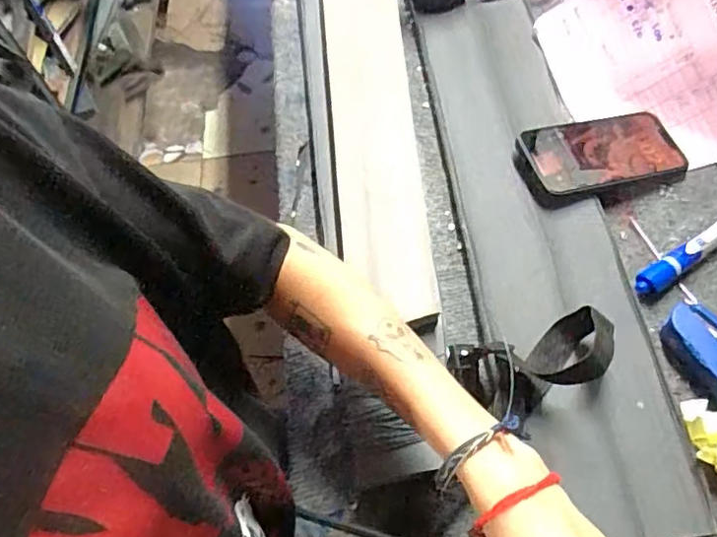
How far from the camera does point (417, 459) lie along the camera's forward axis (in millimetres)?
384

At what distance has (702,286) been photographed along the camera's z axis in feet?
1.45

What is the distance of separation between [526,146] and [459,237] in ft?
0.33

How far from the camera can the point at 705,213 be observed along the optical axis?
476 mm

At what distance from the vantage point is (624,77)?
536mm

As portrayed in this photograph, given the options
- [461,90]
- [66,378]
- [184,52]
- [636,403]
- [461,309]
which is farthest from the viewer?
[184,52]

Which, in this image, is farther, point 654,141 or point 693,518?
point 654,141

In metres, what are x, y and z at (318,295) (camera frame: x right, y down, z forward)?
(-0.022, 0.015, 0.357)

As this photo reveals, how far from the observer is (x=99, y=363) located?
0.757ft

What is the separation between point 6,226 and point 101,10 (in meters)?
1.53

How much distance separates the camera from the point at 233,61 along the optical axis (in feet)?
6.61

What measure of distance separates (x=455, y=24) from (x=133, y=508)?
1.783 feet

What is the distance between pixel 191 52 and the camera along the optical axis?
2085mm

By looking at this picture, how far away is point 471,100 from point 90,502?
45.6 centimetres

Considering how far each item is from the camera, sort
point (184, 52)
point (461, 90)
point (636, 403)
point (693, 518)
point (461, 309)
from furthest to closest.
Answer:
point (184, 52) → point (461, 90) → point (461, 309) → point (636, 403) → point (693, 518)

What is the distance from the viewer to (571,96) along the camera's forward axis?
58.4 cm

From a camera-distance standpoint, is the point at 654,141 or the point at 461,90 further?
the point at 461,90

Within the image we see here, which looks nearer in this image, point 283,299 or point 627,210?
point 283,299

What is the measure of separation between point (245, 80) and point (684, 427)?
1.81 metres

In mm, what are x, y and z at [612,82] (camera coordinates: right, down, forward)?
(244, -179, 548)

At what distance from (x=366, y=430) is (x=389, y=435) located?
0.053ft

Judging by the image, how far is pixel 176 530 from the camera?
0.24m

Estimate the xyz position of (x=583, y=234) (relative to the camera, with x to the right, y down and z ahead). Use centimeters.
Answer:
(17.8, -2.7, 45.3)
